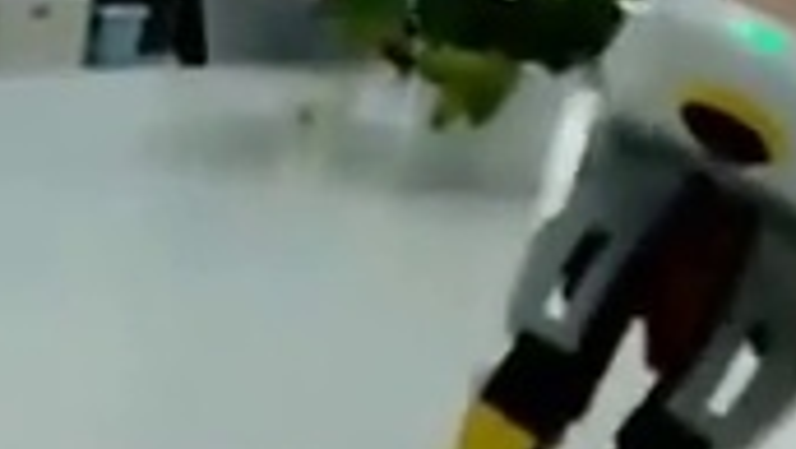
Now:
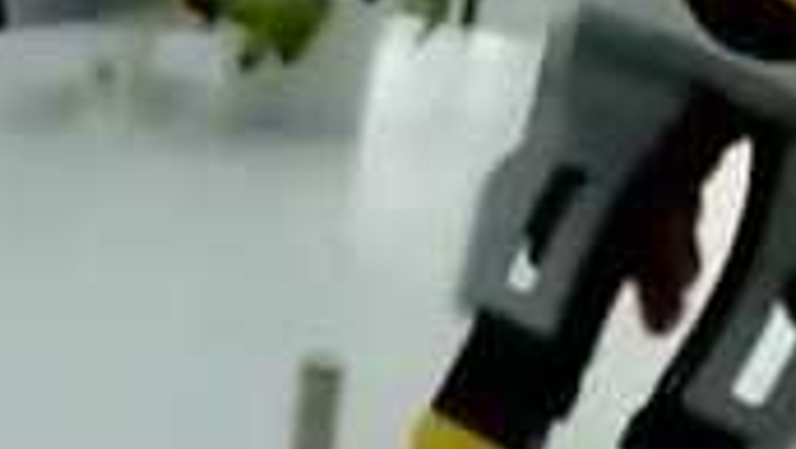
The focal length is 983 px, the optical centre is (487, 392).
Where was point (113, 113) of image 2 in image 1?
[310, 153]
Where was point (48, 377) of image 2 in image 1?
[247, 372]
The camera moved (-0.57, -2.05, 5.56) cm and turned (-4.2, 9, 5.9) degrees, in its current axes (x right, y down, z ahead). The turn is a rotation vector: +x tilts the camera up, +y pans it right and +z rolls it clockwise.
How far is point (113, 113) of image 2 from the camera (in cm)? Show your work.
Match in image 1: (310, 153)
Lens distortion: too large to triangulate
Depth: about 80.6 cm
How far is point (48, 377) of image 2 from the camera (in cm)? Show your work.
Match in image 1: (247, 372)
Lens distortion: too large to triangulate
Depth: about 37.0 cm
